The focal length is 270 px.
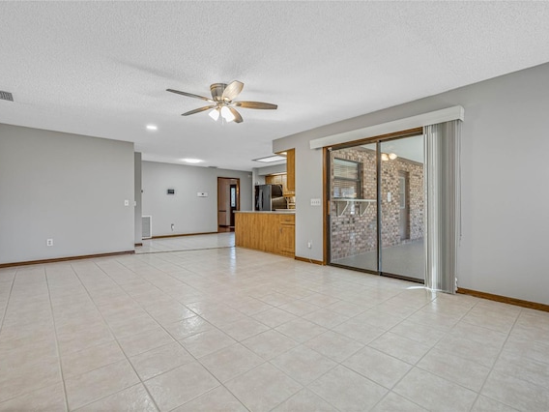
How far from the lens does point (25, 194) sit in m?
4.87

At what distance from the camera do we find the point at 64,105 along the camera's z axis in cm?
382

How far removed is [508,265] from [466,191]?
0.87 m

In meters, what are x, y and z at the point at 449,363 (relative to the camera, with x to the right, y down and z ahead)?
(1.16, 1.04, 1.79)

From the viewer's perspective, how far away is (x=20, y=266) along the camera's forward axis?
476 cm

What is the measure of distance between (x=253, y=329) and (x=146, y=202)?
7374 millimetres

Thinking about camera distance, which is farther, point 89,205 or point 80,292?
point 89,205

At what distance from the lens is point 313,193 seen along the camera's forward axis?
5035 mm

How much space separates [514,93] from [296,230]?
3696 millimetres

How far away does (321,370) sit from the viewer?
67.7 inches

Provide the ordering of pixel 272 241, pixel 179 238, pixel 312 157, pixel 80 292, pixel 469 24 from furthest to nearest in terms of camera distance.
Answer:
pixel 179 238
pixel 272 241
pixel 312 157
pixel 80 292
pixel 469 24

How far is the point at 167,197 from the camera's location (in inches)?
353

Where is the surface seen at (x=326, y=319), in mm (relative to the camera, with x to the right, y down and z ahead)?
(471, 1031, 2488)

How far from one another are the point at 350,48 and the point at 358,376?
99.4 inches

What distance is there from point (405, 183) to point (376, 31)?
9.00ft

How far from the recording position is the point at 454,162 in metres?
3.16

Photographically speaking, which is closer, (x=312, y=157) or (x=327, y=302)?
(x=327, y=302)

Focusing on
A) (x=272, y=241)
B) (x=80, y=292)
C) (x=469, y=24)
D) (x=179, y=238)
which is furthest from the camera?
(x=179, y=238)

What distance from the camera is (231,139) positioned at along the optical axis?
19.2 feet

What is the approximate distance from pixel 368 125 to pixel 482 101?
1413 mm

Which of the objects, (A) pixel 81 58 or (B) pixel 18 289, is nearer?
(A) pixel 81 58

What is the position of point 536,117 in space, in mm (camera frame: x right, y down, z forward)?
(2600, -875, 2676)

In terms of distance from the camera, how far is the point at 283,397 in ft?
4.86
